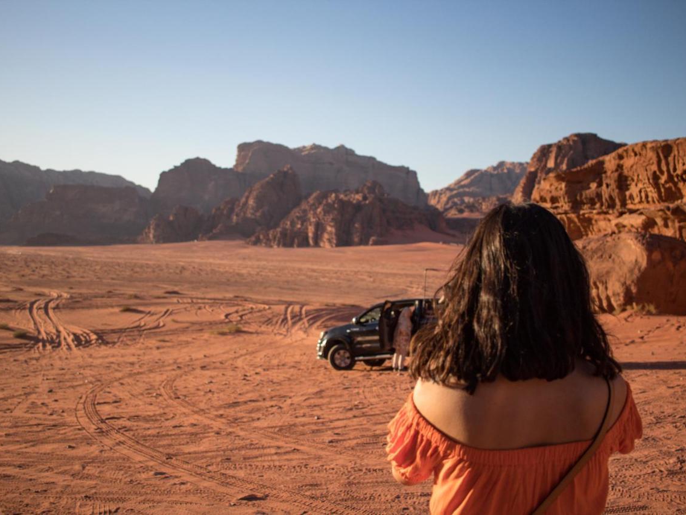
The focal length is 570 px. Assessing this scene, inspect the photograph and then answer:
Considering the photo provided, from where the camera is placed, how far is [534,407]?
5.54 feet

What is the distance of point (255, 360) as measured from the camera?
42.3 feet

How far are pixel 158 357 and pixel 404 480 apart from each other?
12.3 m

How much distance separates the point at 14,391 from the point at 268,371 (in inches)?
174

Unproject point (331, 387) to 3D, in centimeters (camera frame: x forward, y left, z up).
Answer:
(963, 19, -219)

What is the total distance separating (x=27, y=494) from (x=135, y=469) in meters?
0.95

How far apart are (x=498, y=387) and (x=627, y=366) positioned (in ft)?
31.5

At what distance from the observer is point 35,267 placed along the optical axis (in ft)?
133

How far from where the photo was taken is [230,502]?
4.71 metres

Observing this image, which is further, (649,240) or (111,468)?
(649,240)

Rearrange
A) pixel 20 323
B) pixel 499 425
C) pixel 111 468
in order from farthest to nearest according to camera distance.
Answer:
1. pixel 20 323
2. pixel 111 468
3. pixel 499 425

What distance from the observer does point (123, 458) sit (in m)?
5.82

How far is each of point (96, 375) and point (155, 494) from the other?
655 centimetres

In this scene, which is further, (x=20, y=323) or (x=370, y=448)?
(x=20, y=323)

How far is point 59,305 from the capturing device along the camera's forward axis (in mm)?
21876

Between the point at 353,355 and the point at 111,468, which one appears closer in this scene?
the point at 111,468

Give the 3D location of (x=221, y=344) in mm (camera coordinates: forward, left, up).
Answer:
(15438, 3294, -2361)

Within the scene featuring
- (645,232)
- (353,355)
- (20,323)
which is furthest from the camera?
(20,323)

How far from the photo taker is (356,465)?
5577mm

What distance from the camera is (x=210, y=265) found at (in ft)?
161

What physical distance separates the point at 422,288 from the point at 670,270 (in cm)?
1835

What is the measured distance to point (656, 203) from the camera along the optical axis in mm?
17341

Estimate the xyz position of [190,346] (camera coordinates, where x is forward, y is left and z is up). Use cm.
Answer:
(1509, 406, -236)
